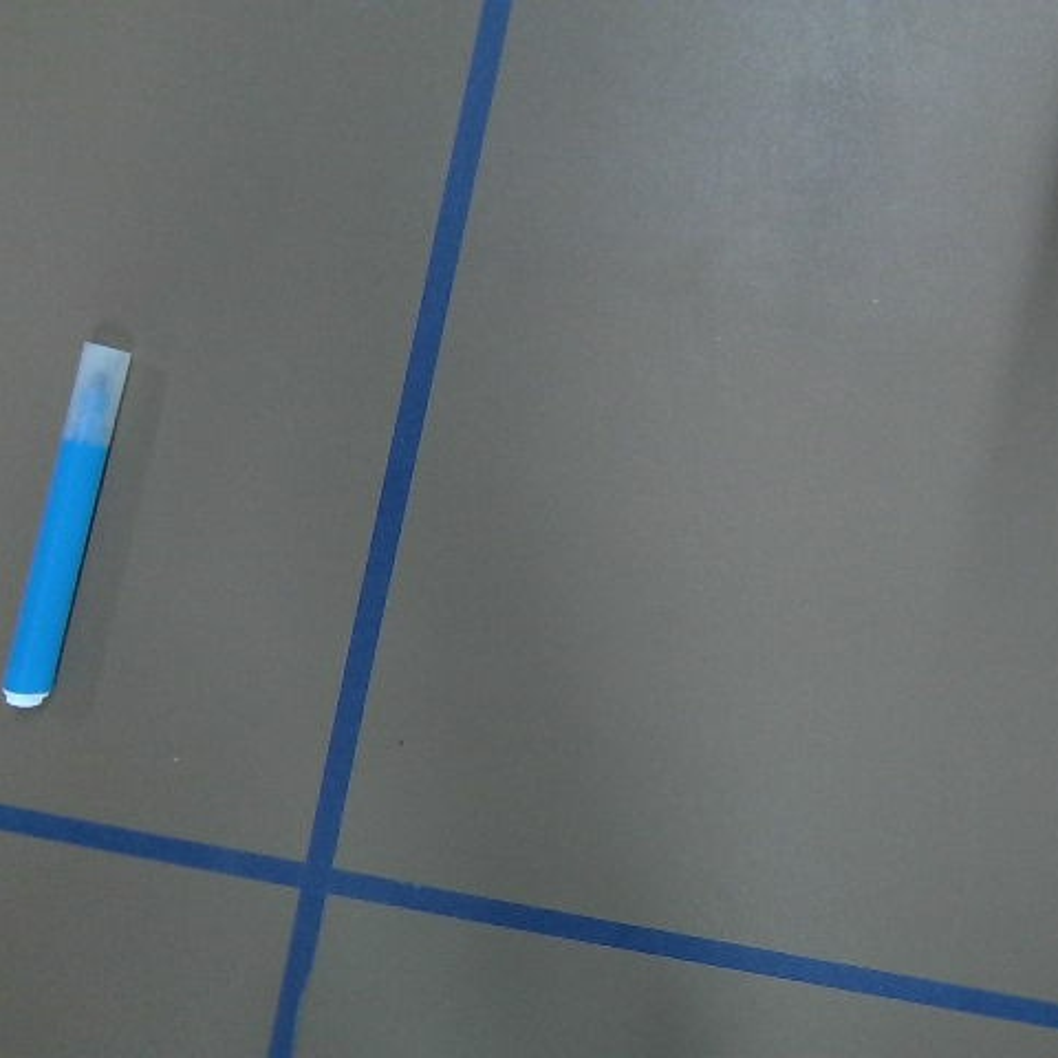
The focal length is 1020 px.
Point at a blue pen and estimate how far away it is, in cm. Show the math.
Position in the image: (102, 373)
Opposite edges: (23, 705), (108, 347)
Span in the image = sqrt((108 - 23)**2 + (705 - 347)**2) = 368 px
Real span ~ 13.2 cm
Depth = focal length * real span / span in the image = 1020 * 13.2 / 368 = 36.6 cm
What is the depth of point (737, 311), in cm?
37.5
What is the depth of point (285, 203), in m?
0.369
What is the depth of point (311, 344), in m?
0.372
